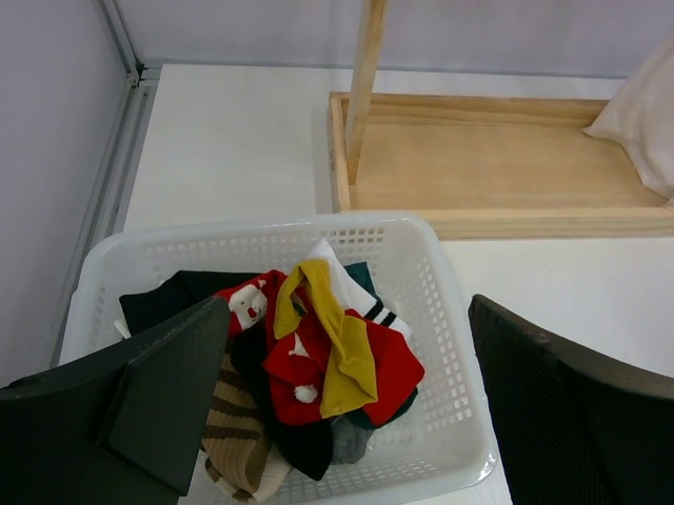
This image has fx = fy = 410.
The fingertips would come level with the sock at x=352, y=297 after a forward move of 16.1 centimeters.
